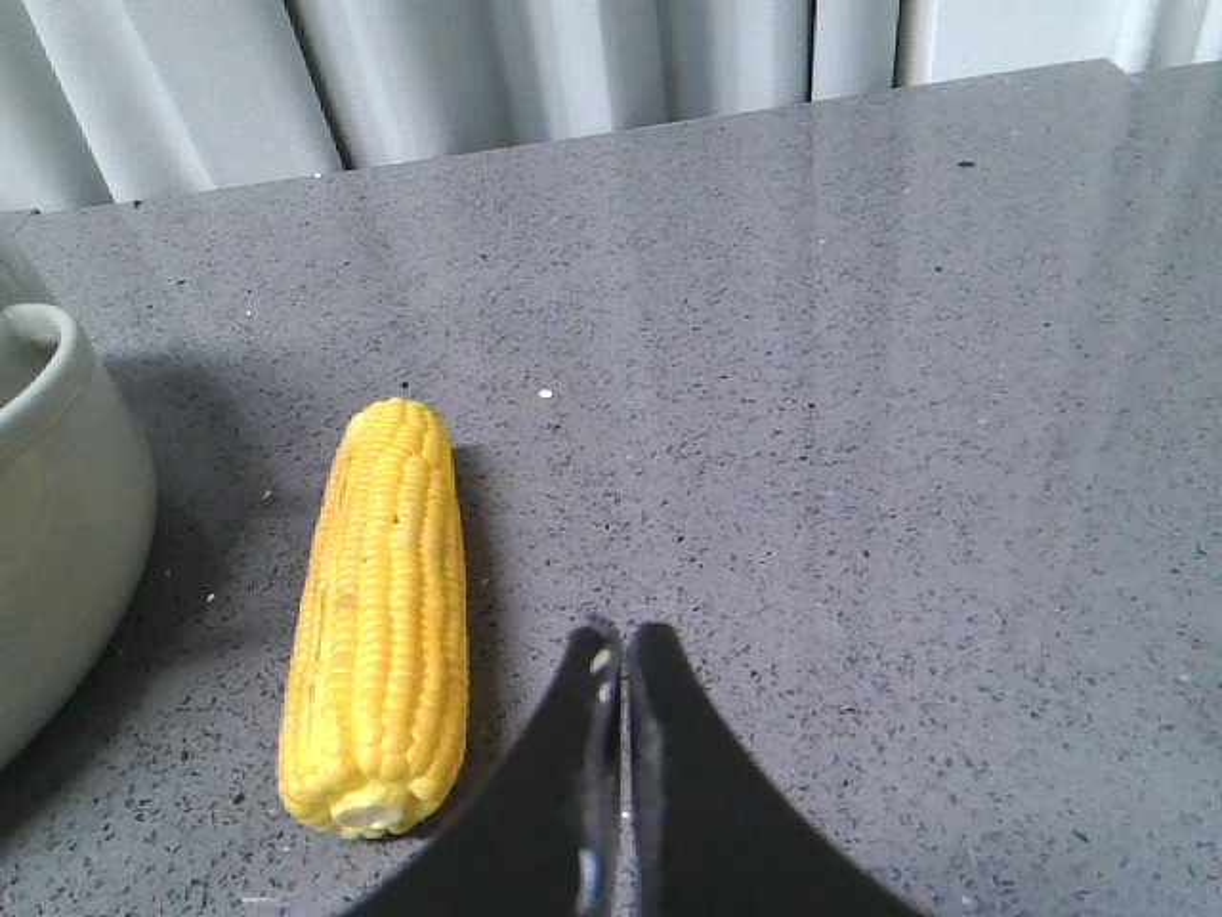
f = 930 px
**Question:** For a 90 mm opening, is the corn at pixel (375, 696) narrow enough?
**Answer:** yes

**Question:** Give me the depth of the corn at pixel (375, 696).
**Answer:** roughly 248 mm

